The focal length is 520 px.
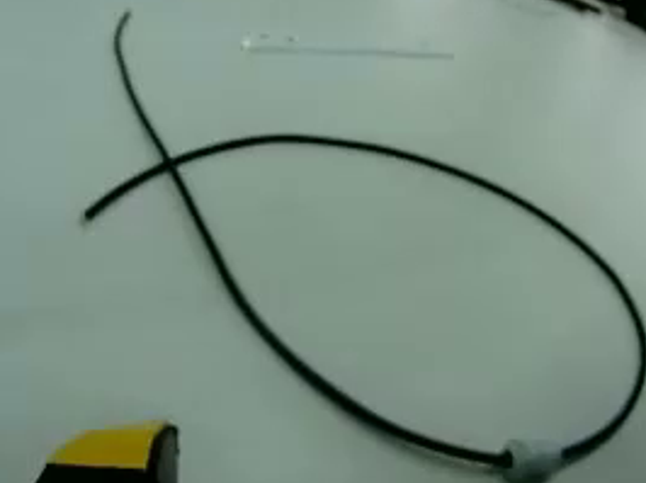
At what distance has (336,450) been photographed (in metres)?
0.244

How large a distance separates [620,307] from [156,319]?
0.333m

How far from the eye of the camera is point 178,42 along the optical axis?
54.3 centimetres

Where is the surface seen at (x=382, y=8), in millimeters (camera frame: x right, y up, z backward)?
(87, 377, -771)

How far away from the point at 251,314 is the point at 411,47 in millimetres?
504

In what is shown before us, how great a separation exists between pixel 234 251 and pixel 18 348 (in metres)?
0.152

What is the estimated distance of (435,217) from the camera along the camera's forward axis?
39.6 cm

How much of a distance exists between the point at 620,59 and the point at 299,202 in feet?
2.970

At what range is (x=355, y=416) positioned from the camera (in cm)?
26.0

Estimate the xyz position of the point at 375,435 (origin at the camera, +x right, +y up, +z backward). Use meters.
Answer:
(0.024, -0.101, -0.253)

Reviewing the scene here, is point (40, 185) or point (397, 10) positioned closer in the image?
point (40, 185)

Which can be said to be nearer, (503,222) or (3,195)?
(3,195)

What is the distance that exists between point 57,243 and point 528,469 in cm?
30.7

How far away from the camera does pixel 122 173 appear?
366 mm

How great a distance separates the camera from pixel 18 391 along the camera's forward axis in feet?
0.749

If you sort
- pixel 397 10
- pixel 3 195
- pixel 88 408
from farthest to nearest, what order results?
pixel 397 10
pixel 3 195
pixel 88 408

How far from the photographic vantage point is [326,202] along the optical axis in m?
0.384

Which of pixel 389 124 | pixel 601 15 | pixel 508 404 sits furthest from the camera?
pixel 601 15

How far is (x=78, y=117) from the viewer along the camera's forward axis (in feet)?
1.331

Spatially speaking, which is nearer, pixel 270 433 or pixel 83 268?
pixel 270 433

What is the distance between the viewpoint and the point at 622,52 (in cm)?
97.2

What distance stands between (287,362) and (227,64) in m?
0.362

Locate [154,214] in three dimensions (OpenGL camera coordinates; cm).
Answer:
(-11.7, 1.7, -34.1)
